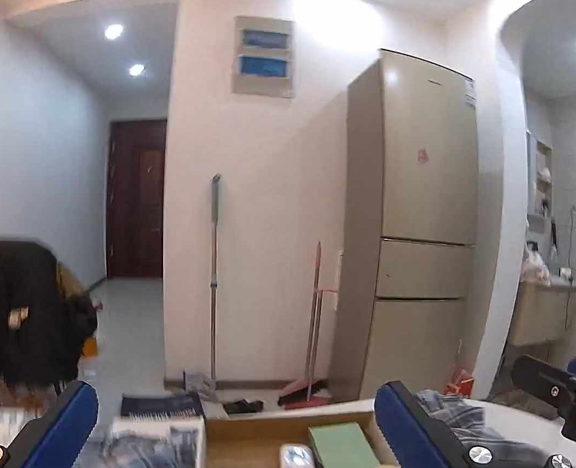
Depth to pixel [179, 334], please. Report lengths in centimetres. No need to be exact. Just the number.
167
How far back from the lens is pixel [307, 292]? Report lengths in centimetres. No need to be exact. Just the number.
177
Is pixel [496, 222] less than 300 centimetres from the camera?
Yes.
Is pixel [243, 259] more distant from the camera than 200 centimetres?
No.
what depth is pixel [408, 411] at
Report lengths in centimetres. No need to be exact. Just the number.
8
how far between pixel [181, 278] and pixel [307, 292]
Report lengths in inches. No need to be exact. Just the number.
26
